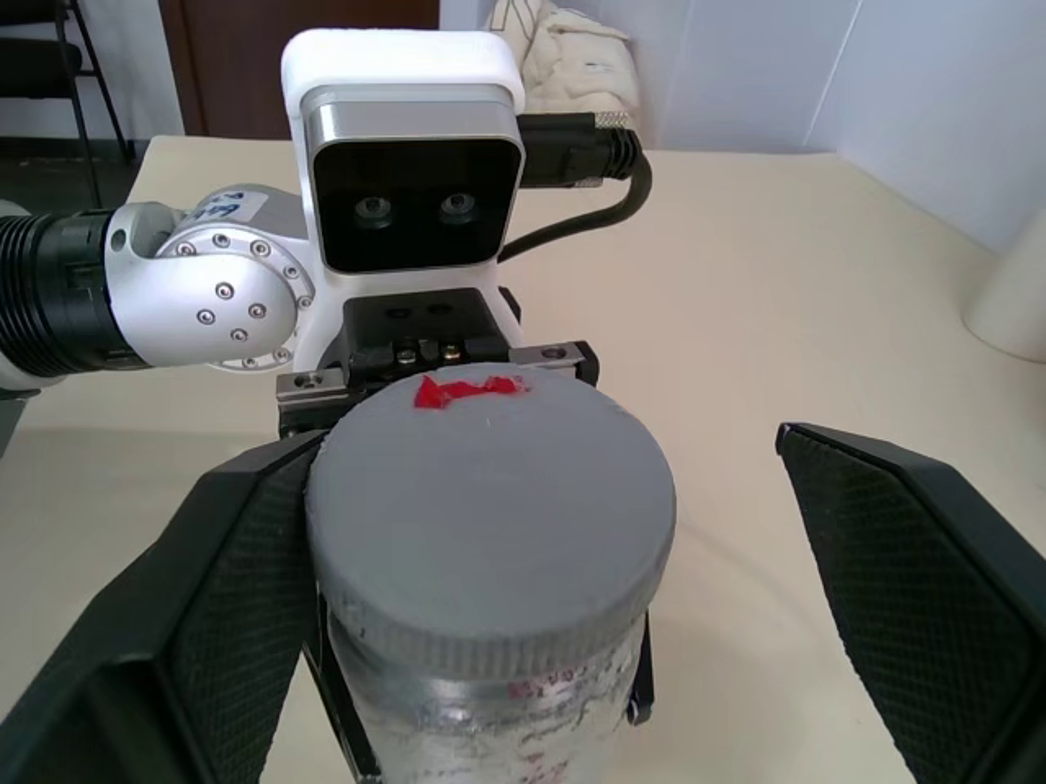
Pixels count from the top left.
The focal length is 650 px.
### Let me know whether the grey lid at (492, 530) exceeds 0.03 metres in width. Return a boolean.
true

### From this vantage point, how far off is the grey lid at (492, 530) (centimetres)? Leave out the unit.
7.9

